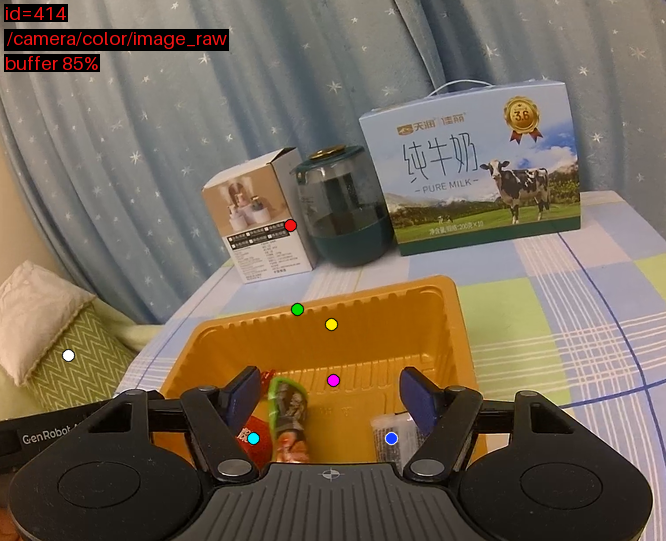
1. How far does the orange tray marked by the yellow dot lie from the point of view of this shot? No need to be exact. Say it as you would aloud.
thirty centimetres
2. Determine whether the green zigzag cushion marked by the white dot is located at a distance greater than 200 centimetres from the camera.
no
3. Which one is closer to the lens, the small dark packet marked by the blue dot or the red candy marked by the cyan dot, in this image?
the small dark packet
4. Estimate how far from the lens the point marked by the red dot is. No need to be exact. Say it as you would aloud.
fifty centimetres
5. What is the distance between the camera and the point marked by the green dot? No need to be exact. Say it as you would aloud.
thirty-one centimetres
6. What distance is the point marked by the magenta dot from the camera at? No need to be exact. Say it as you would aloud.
thirty centimetres
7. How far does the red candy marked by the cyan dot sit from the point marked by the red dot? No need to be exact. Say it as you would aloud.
thirty-three centimetres
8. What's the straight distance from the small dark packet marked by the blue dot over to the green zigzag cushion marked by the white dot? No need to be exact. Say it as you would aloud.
one hundred eight centimetres
